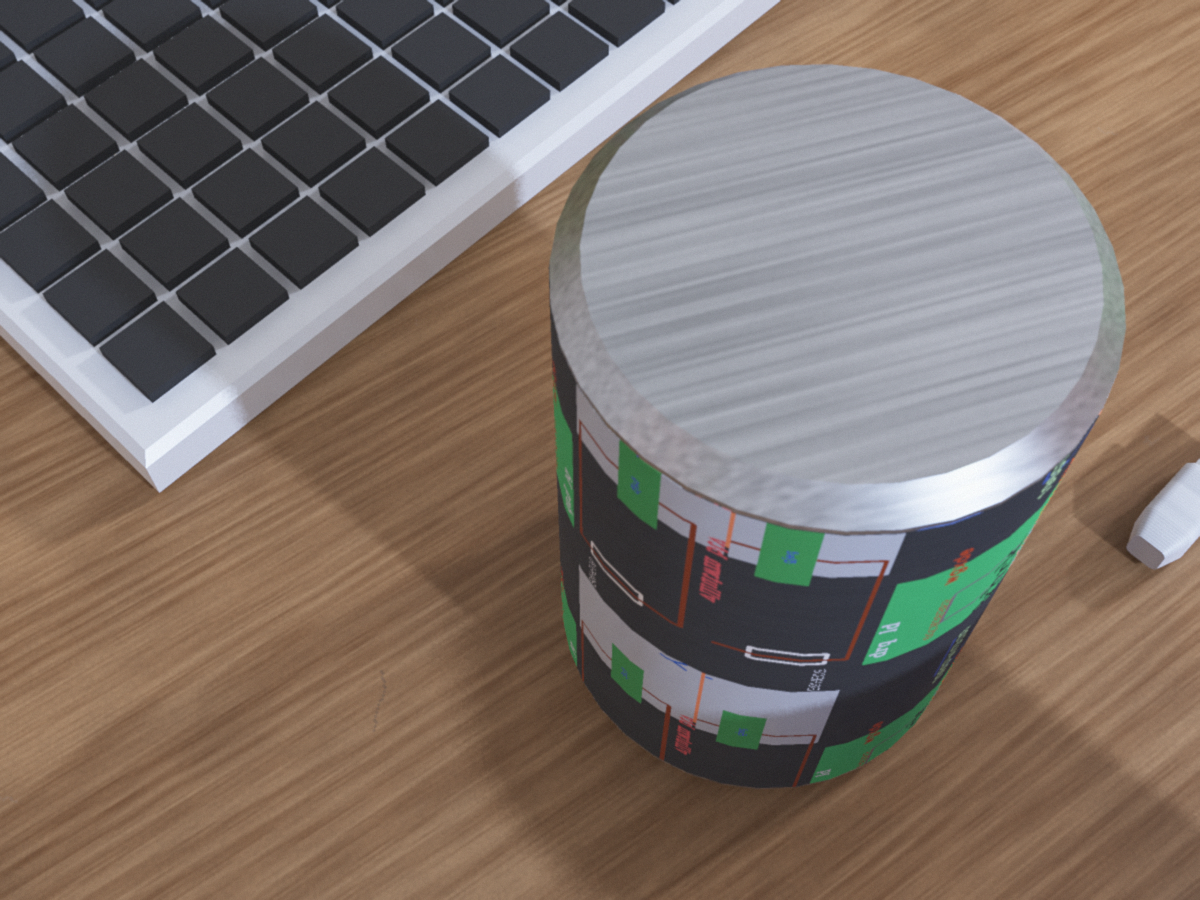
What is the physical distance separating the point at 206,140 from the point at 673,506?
0.182 metres

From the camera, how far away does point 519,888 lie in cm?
25.2

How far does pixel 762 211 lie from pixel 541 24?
0.536ft

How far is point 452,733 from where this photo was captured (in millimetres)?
266

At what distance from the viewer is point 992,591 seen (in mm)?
212

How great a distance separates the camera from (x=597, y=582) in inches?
8.64

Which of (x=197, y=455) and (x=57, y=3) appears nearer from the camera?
(x=197, y=455)

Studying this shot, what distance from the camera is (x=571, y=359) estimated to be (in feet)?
0.591

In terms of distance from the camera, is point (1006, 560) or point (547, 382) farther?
point (547, 382)

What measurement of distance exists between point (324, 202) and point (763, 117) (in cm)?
14.1

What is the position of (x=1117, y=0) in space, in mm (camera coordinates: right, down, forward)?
(129, -112, 361)

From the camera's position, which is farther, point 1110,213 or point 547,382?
point 1110,213

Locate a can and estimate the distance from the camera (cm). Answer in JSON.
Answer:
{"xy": [810, 406], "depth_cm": 17.3}

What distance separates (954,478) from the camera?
16.9 cm

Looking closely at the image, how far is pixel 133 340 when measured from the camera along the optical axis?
289mm

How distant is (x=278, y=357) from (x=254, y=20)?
9.1 centimetres

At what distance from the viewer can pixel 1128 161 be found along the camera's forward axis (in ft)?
1.100

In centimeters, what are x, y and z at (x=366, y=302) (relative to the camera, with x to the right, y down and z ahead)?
(-4.9, -3.1, 30.2)
